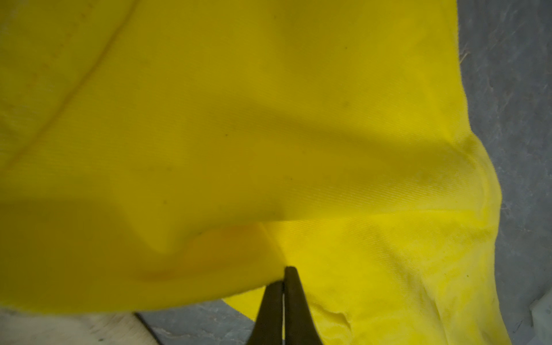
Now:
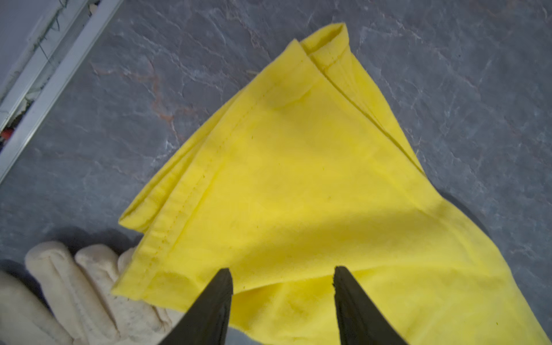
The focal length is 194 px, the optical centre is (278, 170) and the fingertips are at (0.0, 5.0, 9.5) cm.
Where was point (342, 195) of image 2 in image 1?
[364, 104]
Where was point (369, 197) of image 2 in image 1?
[396, 114]
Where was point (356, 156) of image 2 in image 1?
[394, 40]
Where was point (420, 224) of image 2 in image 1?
[447, 159]
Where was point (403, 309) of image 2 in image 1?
[397, 257]
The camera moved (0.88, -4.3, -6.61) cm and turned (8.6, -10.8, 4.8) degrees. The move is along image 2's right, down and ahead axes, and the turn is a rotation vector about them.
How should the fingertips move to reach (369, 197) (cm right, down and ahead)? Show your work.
Match in image 1: (396, 114)
Lens distortion: small
Corrected for the turn = (396, 114) rotated by (-8.6, 10.8, -4.8) degrees = (442, 127)
Parallax in x = 442 - 369 = 73 px
Pixels from centre = 442 - 278 = 164 px
Depth = (focal length * move right - pixels from centre * move ahead) / parallax = (194 * 0.88 - 164 * (-6.61)) / 73 = (170.72 - (-1084.04)) / 73 = 1254.76 / 73 = 17.2 cm
Right of the camera = (x - centre x) * depth / focal length = (369 - 278) * 17.2 / 194 = 8.1 cm
Down from the camera = (y - centre y) * depth / focal length = (197 - 170) * 17.2 / 194 = 2.4 cm
From the fingertips = (right, down, depth) - fingertips = (8.1, 2.4, 17.2) - (0.0, 5.0, 9.5) = (8.1, -2.6, 7.7) cm
If I closed now, would that point be between the fingertips? no
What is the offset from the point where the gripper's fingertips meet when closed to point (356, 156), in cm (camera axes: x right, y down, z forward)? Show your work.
Match in image 1: (394, 40)
Lens distortion: small
Corrected for the turn = (394, 40) rotated by (-8.6, 10.8, -4.8) degrees = (425, 54)
Parallax in y = 54 - 156 = -102 px
Pixels from centre = 54 - 170 = -116 px
Depth = (focal length * move down - pixels from centre * move ahead) / parallax = (194 * (-4.3) - (-116) * (-6.61)) / (-102) = (-834.2 - 766.76) / (-102) = -1600.96 / (-102) = 15.7 cm
Right of the camera = (x - centre x) * depth / focal length = (356 - 278) * 15.7 / 194 = 6.3 cm
Down from the camera = (y - centre y) * depth / focal length = (156 - 170) * 15.7 / 194 = -1.1 cm
From the fingertips = (right, down, depth) - fingertips = (6.3, -1.1, 15.7) - (0.0, 5.0, 9.5) = (6.3, -6.1, 6.2) cm
If I closed now, would that point be between the fingertips? no
